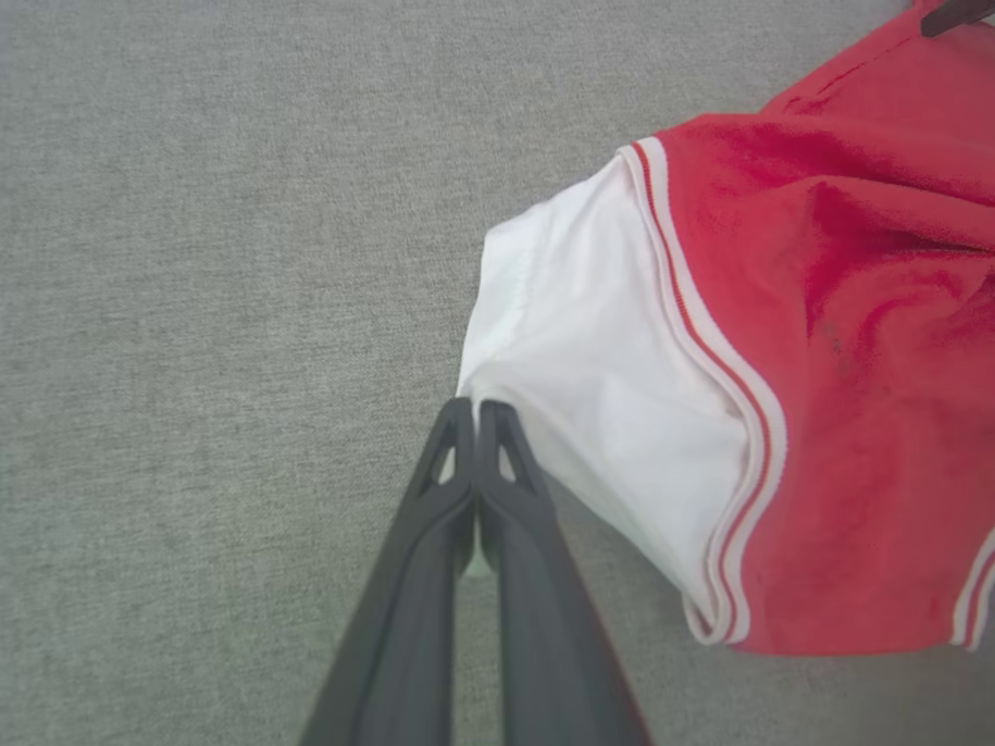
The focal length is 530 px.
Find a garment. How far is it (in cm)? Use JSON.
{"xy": [830, 335], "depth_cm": 17.7}
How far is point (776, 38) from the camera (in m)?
0.242
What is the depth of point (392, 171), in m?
0.185
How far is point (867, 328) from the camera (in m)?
0.178
